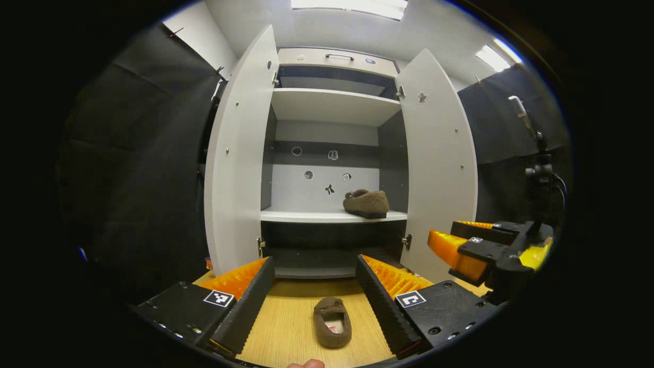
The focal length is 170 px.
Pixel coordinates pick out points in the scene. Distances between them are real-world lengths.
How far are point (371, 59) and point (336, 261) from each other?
0.92 meters

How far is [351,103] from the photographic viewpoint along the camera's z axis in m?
0.56

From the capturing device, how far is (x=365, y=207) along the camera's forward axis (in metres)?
0.43

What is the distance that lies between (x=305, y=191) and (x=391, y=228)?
40.0 cm

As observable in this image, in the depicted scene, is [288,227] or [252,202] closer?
[252,202]

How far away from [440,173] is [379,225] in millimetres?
425

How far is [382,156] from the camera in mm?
727

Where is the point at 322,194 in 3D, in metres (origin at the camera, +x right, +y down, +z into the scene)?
(-0.020, 0.052, 0.751)

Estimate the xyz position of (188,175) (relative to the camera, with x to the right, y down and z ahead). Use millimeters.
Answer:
(-727, -48, 674)

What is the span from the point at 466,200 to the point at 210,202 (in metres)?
0.44

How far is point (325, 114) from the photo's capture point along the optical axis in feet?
2.20

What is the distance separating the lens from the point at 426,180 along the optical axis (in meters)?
0.40

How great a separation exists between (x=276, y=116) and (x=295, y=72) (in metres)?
0.24

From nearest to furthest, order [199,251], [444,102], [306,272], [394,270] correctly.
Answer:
[394,270] → [444,102] → [306,272] → [199,251]

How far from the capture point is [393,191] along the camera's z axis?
61.8cm

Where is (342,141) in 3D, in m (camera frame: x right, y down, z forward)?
(0.074, -0.226, 0.766)

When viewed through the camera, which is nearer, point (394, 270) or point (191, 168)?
point (394, 270)

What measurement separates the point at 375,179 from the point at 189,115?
3.601 feet

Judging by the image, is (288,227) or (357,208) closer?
(357,208)

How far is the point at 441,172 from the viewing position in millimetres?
337

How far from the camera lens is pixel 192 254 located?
1.991ft

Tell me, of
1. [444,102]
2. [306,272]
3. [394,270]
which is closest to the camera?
[394,270]

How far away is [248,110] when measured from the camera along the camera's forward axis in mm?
289
